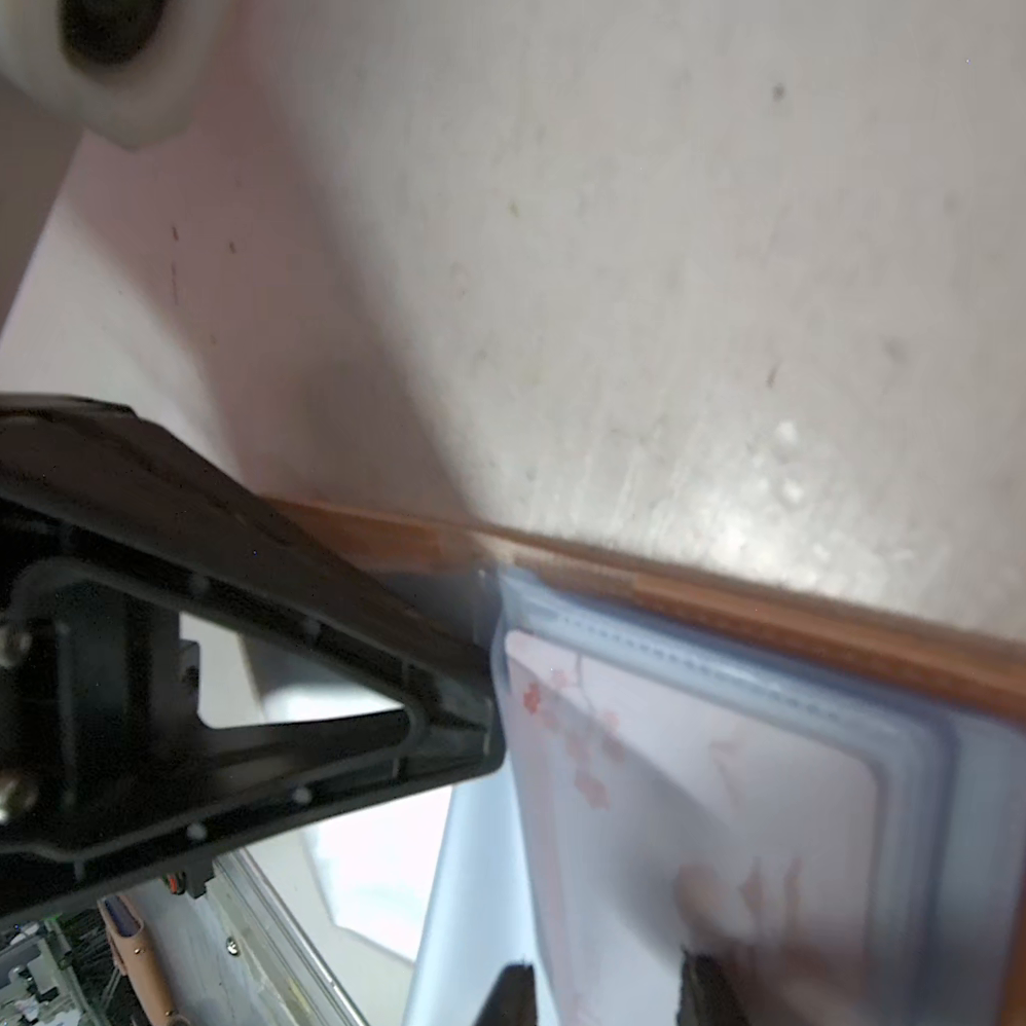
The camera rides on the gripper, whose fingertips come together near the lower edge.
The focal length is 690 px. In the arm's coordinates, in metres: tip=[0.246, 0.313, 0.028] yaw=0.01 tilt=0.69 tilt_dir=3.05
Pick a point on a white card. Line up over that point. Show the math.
White card: at (728, 802)
Spot straight below the gripper: (673, 940)
Gap right in the picture ≈ 0.007 m
Gap up in the picture ≈ 0.028 m
Picture right, in the arm's axes = (cos(yaw), sin(yaw)) = (cos(0.01), sin(0.01)) = (1.000, 0.010)
Picture up, in the arm's axes = (-sin(yaw), cos(yaw)) = (-0.010, 1.000)
Move = gap right × picture right + gap up × picture up = 0.007 × (1.000, 0.010) + 0.028 × (-0.010, 1.000) = (0.007, 0.028) m
Goal = tip + move = (0.246, 0.313) + (0.007, 0.028) = (0.253, 0.341) m
Length of the move = √(0.007² + 0.028²) = 0.029 m
Lined up before the move (within 0.02 m)? 0.029 ≥ 0.02, so no
